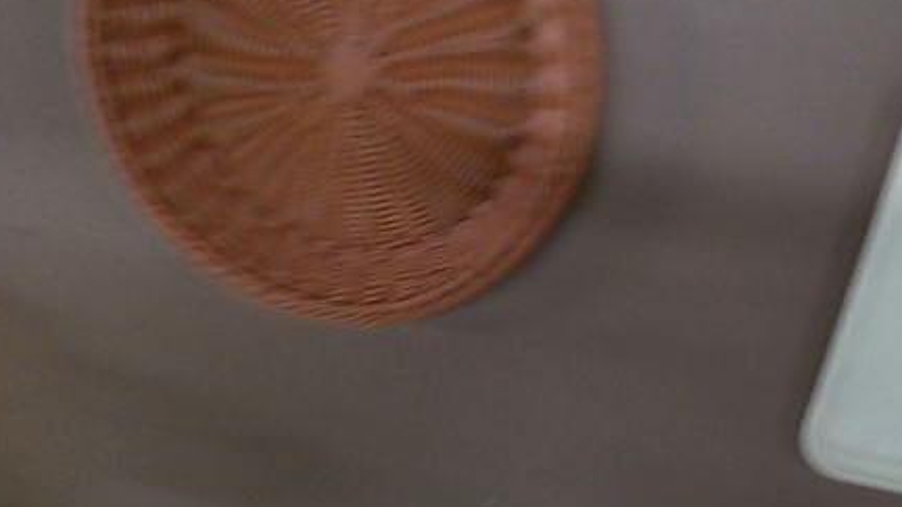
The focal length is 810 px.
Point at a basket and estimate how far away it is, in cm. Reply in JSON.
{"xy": [341, 53], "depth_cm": 47.6}
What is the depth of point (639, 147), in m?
0.48
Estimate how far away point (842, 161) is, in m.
0.47
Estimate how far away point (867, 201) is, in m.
0.47
